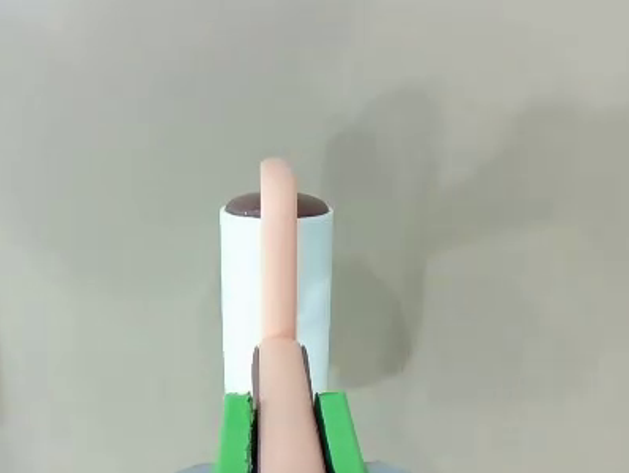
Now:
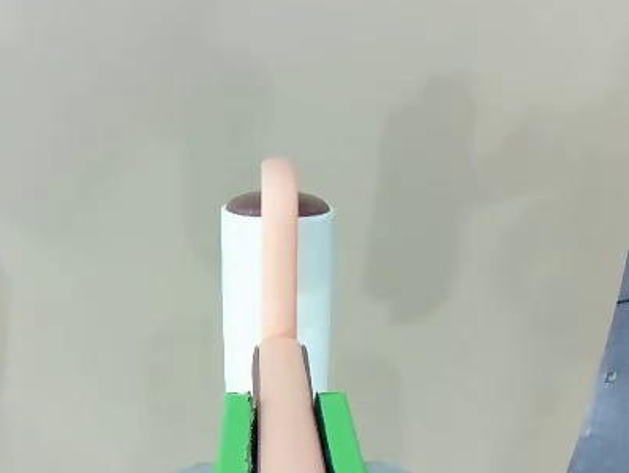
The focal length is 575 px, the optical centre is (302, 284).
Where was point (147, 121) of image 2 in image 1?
[109, 113]
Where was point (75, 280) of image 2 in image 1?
[56, 300]
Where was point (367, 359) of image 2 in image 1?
[383, 381]
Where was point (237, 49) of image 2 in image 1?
[197, 15]
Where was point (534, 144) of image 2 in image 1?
[577, 89]
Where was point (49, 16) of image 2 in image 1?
[5, 12]
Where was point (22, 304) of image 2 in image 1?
[11, 328]
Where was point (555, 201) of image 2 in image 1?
[611, 163]
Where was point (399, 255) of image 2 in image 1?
[412, 248]
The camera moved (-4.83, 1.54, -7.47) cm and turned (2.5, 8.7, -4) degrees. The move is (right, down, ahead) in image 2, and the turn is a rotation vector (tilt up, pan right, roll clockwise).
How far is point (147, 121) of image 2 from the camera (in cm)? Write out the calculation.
Match in image 1: (109, 113)
Lens distortion: too large to triangulate
Depth by eye ≈ 37.8 cm
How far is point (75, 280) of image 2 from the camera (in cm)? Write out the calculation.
Match in image 1: (56, 300)
Lens distortion: too large to triangulate
Depth by eye ≈ 40.4 cm
